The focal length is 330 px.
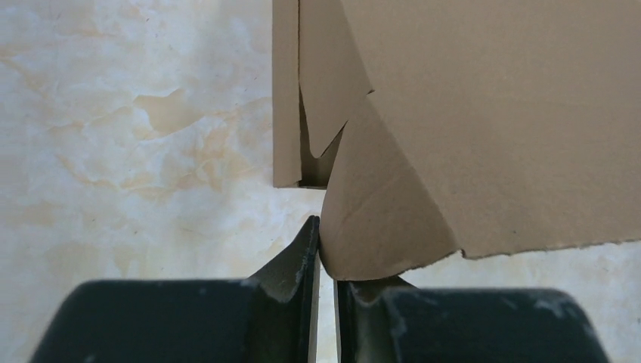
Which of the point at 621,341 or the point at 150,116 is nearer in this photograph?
the point at 150,116

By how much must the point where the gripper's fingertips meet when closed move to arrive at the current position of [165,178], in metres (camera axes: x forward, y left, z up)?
(0.067, 0.106, 0.022)

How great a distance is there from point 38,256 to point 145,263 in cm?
5.7

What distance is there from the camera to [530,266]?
0.316 m

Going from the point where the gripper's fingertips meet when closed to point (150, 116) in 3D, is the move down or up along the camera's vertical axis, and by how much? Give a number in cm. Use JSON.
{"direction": "up", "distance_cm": 6.3}

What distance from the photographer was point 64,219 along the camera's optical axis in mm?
197

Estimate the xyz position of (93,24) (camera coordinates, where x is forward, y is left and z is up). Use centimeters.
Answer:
(20.7, 14.9, 10.0)

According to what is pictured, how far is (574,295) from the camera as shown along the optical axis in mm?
334

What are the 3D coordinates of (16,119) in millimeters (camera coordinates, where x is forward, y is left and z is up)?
(191, 183, 37)

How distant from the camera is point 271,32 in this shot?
0.801 ft

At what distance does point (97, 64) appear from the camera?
206 mm

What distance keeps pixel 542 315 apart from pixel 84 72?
25.8 centimetres

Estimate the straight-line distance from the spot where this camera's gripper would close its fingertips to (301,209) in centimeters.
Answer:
9.8

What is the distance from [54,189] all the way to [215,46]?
0.137 m

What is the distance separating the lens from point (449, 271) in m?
0.285

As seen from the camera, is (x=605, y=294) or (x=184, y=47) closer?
(x=184, y=47)

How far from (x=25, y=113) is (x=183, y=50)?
100 millimetres

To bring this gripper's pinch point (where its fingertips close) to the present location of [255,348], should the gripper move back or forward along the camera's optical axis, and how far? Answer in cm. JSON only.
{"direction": "back", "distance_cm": 11.1}

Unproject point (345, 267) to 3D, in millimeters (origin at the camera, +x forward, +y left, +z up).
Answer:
(86, -5, -23)

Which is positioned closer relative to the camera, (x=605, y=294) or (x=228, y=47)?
(x=228, y=47)

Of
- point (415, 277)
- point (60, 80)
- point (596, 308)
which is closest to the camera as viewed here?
point (60, 80)

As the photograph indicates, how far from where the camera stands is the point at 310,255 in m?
0.096

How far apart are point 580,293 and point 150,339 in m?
0.429

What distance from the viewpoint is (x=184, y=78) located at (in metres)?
0.223

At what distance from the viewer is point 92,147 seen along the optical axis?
20.3 centimetres

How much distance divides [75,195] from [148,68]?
9.3 centimetres

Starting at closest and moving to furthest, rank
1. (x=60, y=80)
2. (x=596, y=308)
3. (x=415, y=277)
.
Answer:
1. (x=60, y=80)
2. (x=415, y=277)
3. (x=596, y=308)
